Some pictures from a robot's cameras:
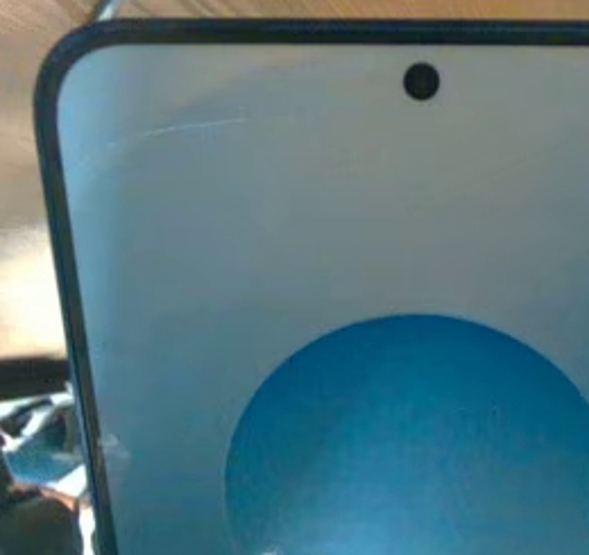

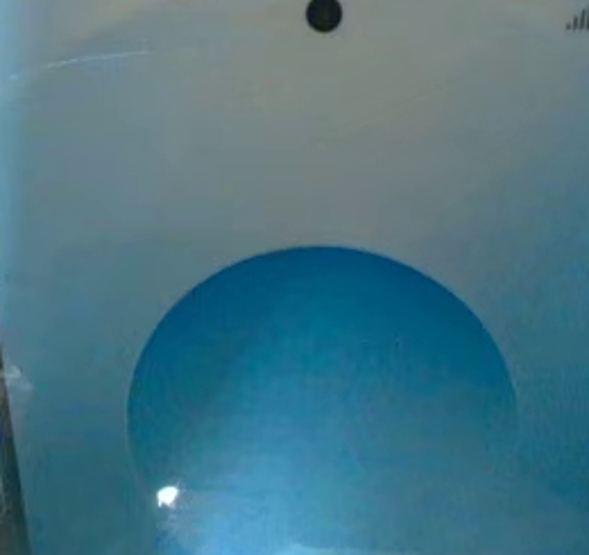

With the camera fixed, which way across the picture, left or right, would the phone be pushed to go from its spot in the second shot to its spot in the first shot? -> right
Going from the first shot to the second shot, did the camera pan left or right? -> right
